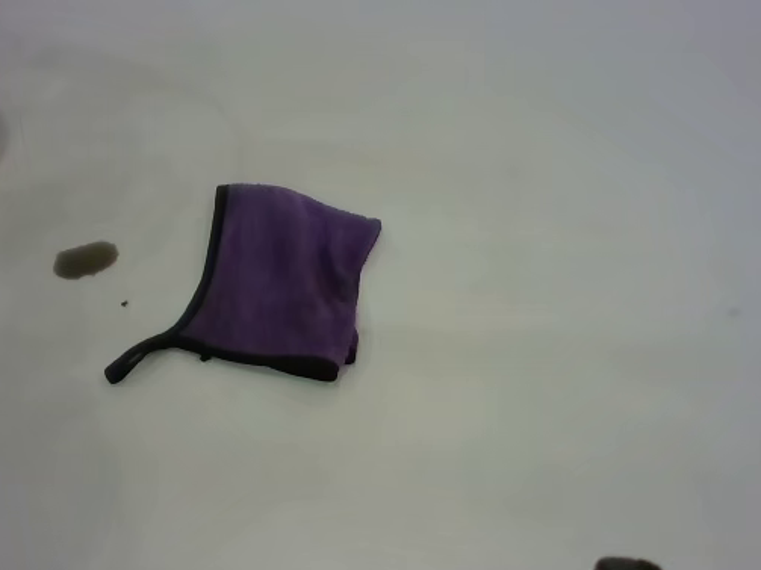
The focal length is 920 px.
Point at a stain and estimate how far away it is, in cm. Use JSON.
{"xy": [85, 260], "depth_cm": 59.4}
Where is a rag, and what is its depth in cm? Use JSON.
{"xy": [283, 280], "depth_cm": 56.6}
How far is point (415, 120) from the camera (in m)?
0.64
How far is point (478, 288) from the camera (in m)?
0.57
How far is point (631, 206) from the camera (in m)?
0.60
